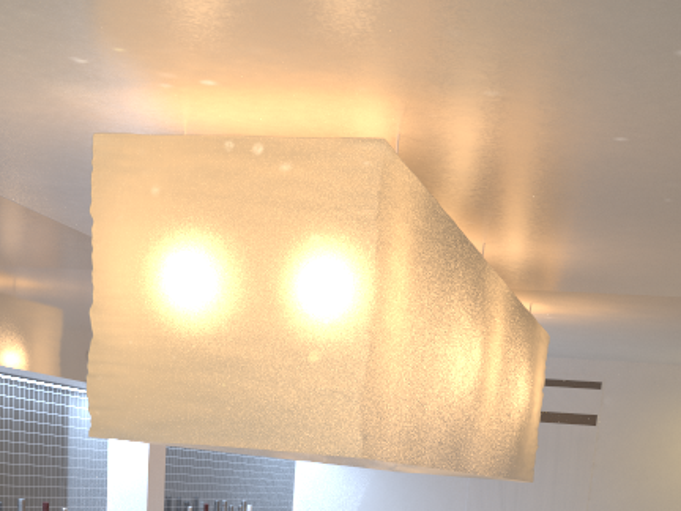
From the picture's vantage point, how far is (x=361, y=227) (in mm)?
2072

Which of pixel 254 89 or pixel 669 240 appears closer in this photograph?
pixel 254 89

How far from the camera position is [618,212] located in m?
2.77

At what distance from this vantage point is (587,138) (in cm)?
227

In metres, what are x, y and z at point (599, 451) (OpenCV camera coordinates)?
(1.04, 0.70, 5.46)

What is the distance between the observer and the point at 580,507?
5437 millimetres

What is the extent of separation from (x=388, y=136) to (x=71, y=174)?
2.51 feet

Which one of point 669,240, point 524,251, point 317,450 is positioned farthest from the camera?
point 524,251

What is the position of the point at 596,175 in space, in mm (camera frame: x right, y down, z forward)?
(428, -116, 2500)

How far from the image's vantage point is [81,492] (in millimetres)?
3735

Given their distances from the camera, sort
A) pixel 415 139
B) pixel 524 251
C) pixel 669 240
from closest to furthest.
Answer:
pixel 415 139 < pixel 669 240 < pixel 524 251

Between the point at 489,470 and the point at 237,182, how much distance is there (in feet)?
4.56

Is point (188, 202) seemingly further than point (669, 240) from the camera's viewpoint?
No

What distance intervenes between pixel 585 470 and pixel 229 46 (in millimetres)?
3796

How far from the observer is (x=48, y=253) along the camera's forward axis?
131 inches

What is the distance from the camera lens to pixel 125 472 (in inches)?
153

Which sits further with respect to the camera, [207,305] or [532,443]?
[532,443]

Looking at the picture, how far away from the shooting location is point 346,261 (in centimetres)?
207

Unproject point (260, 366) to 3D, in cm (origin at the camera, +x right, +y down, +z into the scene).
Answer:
(-12, 15, 208)

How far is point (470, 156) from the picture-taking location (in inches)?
96.2

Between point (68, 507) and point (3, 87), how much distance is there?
1638mm

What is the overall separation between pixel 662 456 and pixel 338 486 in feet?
4.35

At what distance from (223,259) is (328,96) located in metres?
0.26
